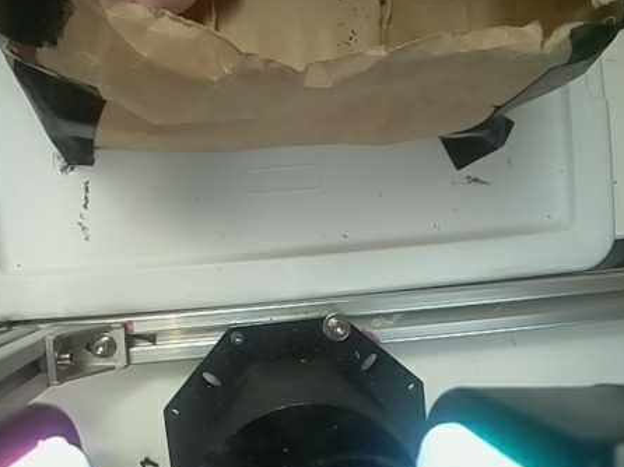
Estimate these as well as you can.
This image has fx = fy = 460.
Query: the depth at the metal rail at (481, 305)?
Result: 293 millimeters.
Query: How far does pixel (494, 204) lie from the point of view of this shot?
Result: 303 millimeters.
Query: Could you estimate how far pixel (11, 207) is from the camera?
Result: 257 millimeters.
Query: Find the distance between pixel (490, 308) and the metal rail at (481, 305).
Result: 6 millimeters.
Query: Give an estimate of the distance between pixel (494, 204) and pixel (11, 207).
Result: 298 millimeters.
Query: Tell me the distance from the camera to pixel (181, 232).
Result: 272 millimeters.
Query: Please tell me the depth of pixel (490, 308) as seen from the camera.
Result: 294 millimeters.
Query: If I'm looking through this camera, how far away is pixel (192, 292)?
Result: 268 millimeters.
